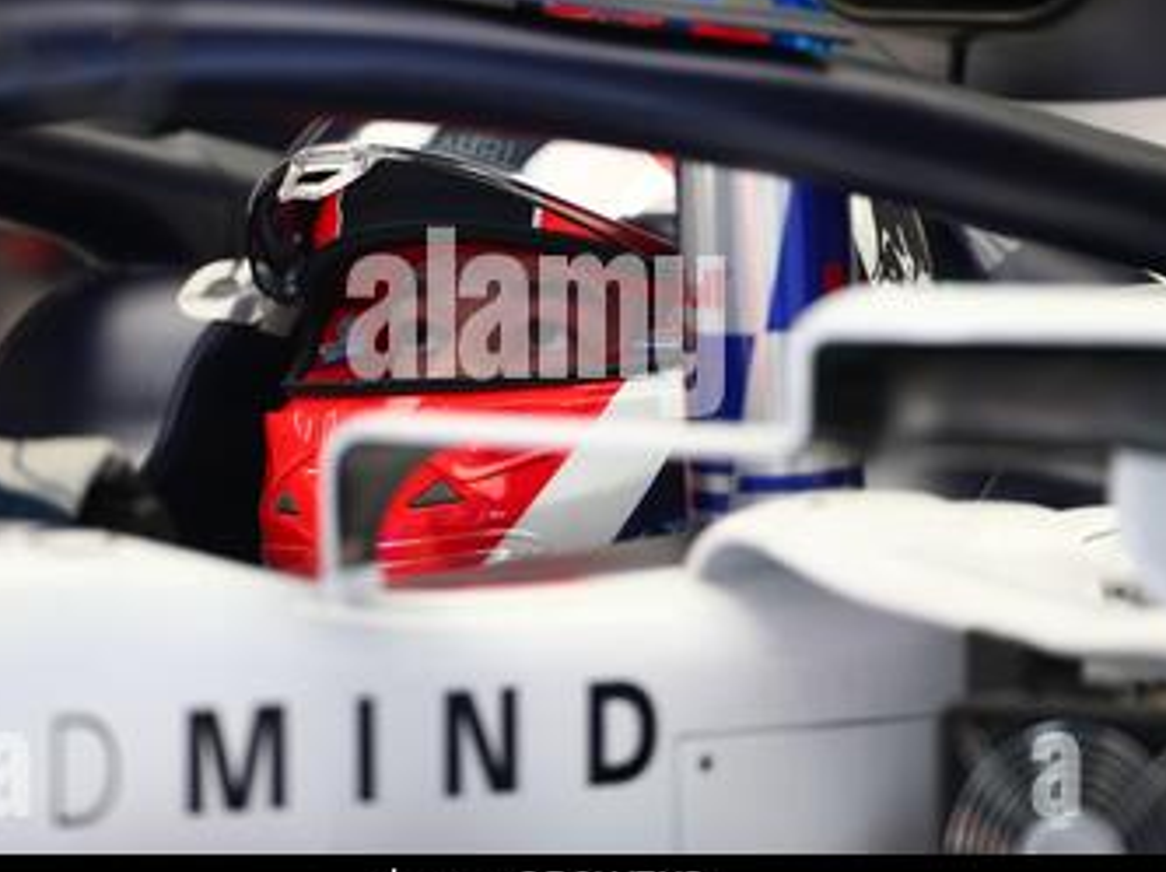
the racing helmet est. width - 0.9 feet
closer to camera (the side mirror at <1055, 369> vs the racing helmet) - the side mirror
